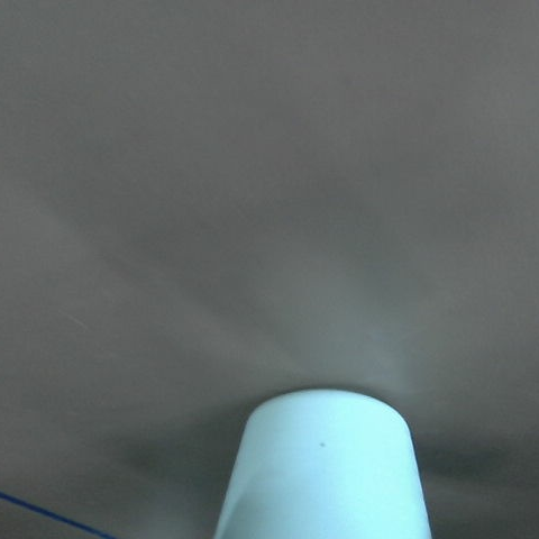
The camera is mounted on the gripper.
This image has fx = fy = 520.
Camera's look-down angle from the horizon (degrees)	40
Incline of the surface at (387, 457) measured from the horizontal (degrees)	82
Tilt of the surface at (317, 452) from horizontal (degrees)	86
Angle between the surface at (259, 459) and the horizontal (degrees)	82
